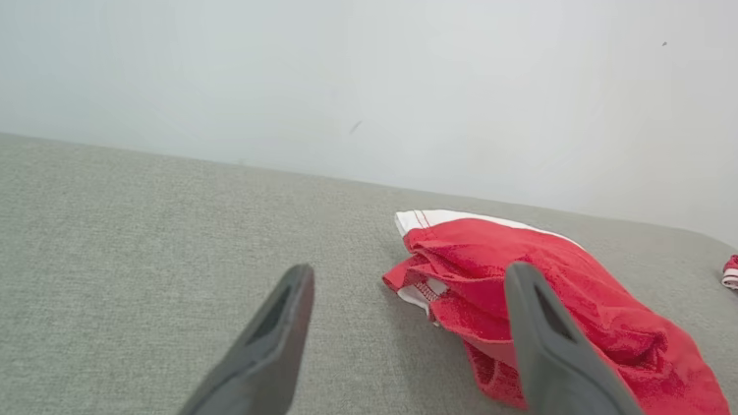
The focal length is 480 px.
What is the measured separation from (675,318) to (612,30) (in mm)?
368

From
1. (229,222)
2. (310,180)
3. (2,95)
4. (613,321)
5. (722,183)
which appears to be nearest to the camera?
(613,321)

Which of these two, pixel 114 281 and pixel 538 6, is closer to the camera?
pixel 114 281

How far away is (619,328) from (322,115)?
40.5cm

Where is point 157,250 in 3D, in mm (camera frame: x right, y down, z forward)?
(-109, 22, 254)

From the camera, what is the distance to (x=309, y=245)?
0.292 m

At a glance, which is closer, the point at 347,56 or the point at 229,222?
the point at 229,222

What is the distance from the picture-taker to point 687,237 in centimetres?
52.9

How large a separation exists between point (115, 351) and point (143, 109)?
0.363 meters

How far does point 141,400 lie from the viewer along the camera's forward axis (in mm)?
178

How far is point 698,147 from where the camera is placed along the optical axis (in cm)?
65.3

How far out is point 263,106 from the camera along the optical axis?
20.44 inches

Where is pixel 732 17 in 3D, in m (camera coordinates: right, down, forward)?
(0.452, -0.239, 0.569)

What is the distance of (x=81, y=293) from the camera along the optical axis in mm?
215

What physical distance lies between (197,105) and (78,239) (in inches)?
11.26

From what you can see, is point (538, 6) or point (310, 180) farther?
point (538, 6)

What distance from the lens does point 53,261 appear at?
0.751 feet

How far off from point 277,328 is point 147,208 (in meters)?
0.232

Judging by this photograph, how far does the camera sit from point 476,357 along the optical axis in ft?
0.747

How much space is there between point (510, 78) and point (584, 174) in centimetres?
18.6

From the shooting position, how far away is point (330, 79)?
519 millimetres

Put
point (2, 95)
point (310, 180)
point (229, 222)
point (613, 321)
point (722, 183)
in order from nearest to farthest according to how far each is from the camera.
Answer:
point (613, 321), point (229, 222), point (310, 180), point (2, 95), point (722, 183)

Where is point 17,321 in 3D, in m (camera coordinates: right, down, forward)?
(-0.141, 0.045, 0.195)
